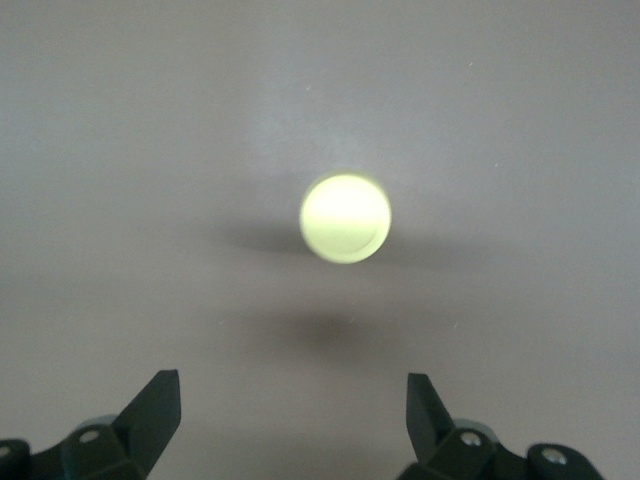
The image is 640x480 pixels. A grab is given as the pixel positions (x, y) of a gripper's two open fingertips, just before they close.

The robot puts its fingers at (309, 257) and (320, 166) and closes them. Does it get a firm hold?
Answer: Yes

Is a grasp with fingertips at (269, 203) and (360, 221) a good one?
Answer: No

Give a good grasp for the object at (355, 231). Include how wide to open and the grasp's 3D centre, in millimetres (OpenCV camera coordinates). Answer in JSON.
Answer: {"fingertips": [[289, 223], [399, 209]], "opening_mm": 77, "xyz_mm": [15, -17, 271]}

